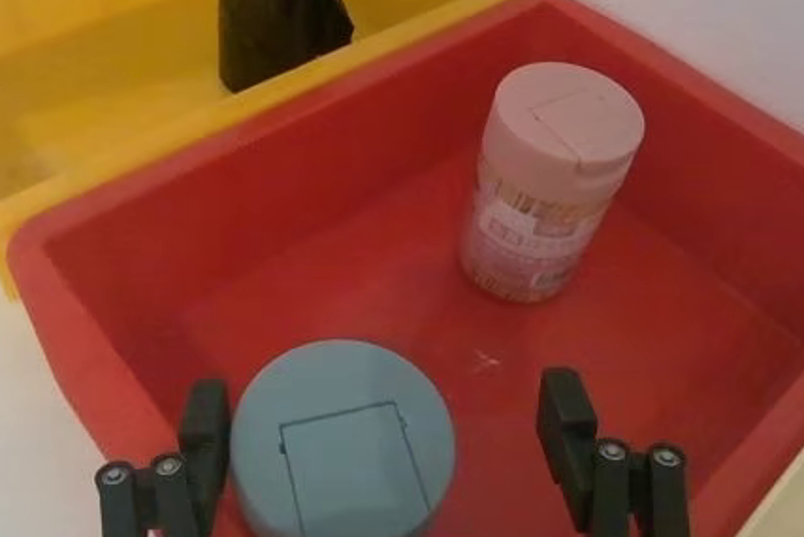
- the pale lid width, estimated (millimeters): 46
- range the pale lid at (563, 115) to the round grey-lidded container at (343, 447) (millimeters): 135
- sensor-to-red bin distance (millimeters): 194
